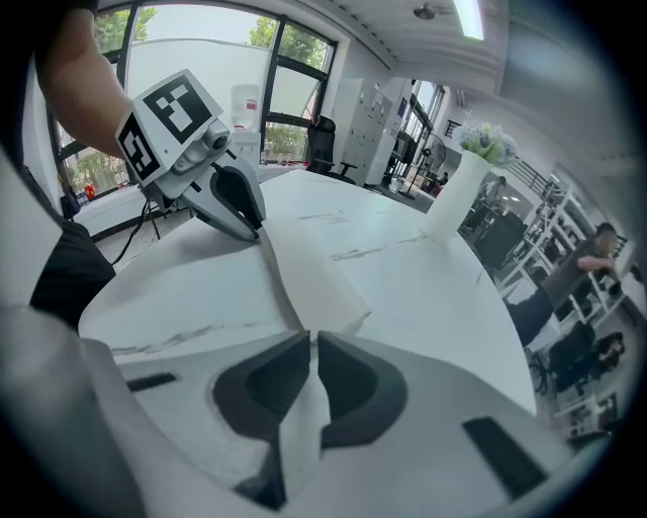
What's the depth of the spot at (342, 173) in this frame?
Roughly 199.5cm.
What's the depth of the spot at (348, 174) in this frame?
Roughly 235.8cm.
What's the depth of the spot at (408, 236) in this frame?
Roughly 32.3cm.
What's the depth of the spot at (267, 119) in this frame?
Roughly 163.3cm.
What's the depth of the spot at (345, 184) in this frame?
Roughly 52.3cm.
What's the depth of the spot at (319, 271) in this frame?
Roughly 16.2cm.
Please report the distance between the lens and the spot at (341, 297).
Roughly 14.6cm.
